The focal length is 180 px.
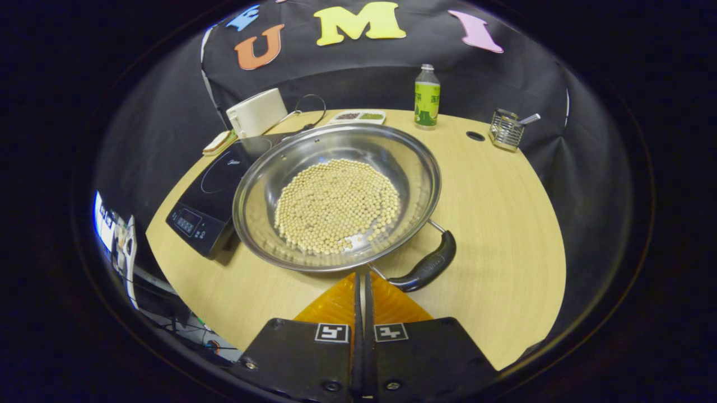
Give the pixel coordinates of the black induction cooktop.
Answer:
[204, 196]

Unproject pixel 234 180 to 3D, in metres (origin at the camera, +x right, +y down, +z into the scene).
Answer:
(-0.239, -0.055, 0.280)

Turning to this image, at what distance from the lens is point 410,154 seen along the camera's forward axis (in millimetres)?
235

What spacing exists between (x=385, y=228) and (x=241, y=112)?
23.35 inches

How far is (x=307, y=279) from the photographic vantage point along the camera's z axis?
201mm

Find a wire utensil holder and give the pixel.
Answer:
(506, 130)

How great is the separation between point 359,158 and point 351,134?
52 millimetres

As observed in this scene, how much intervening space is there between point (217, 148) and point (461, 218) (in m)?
0.789

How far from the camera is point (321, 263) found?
0.589 feet

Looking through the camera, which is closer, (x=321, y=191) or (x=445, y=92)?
(x=321, y=191)

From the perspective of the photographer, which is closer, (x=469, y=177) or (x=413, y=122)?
(x=469, y=177)

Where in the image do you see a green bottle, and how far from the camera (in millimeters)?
(427, 98), 339 millimeters

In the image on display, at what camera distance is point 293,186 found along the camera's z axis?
27.9 cm

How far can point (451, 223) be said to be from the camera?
230 millimetres

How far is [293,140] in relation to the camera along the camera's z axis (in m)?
0.281

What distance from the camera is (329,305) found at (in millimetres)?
95

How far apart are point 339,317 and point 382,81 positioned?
2.572 feet

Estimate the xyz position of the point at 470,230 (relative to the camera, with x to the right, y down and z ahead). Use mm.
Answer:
(155, 39, 216)

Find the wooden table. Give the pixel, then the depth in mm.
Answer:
[493,224], 216 mm

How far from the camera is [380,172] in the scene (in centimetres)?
27.5

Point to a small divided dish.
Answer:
[358,116]

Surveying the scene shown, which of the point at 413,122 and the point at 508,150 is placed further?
the point at 413,122

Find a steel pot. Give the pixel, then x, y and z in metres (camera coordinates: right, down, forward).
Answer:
(263, 184), at (-0.155, -0.038, 0.256)
